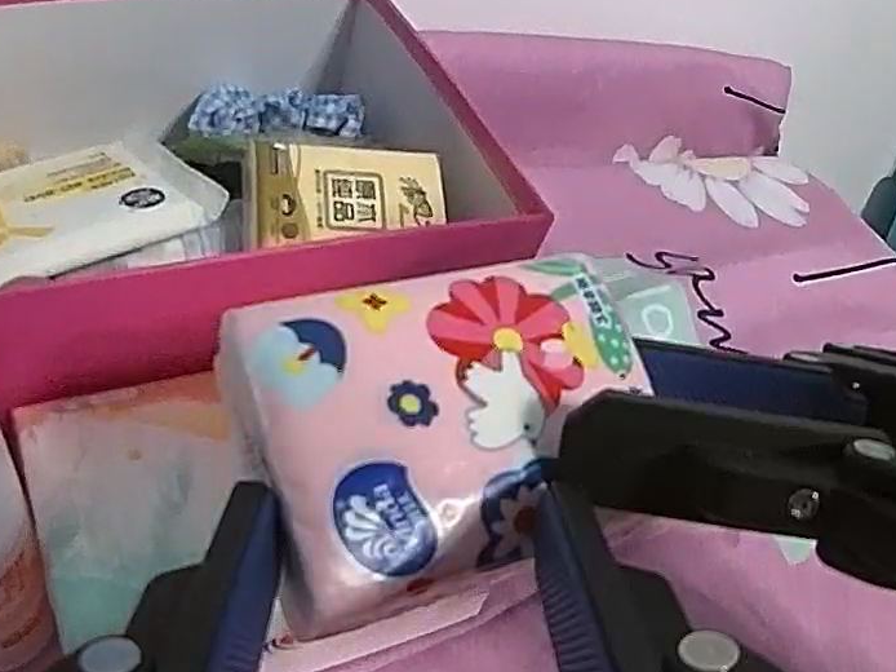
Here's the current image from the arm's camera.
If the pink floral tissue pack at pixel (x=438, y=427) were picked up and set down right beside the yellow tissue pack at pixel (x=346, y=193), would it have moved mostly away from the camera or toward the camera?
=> away from the camera
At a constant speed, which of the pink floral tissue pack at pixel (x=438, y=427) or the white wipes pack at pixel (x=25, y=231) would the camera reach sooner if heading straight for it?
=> the pink floral tissue pack
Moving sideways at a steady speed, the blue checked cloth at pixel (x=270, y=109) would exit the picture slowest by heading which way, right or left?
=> right
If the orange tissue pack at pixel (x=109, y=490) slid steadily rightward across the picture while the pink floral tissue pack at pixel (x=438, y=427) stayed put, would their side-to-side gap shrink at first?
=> yes
